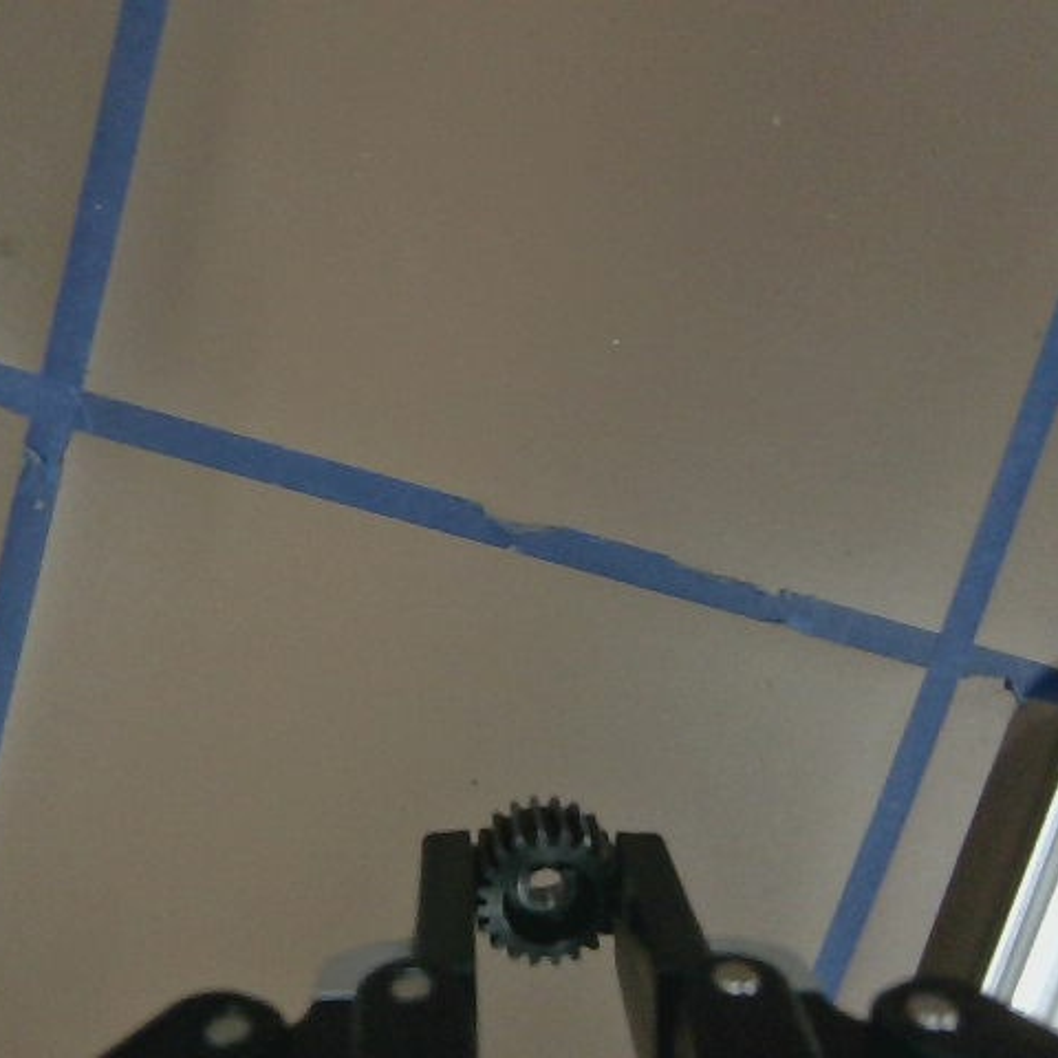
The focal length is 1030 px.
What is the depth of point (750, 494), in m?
0.265
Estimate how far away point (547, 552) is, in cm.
26.4
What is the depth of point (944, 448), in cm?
26.7
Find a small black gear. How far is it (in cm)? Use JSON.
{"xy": [543, 854], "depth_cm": 13.9}
